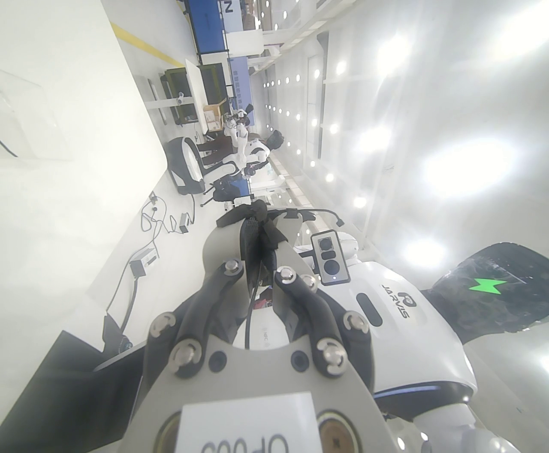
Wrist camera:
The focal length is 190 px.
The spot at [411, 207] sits 12 feet from the camera.
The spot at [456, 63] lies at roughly 9 feet from the camera.
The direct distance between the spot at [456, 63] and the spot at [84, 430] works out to 15 feet.
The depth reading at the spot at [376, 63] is 12 feet.
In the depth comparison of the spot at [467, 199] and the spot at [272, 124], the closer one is the spot at [467, 199].
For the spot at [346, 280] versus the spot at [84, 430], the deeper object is the spot at [84, 430].
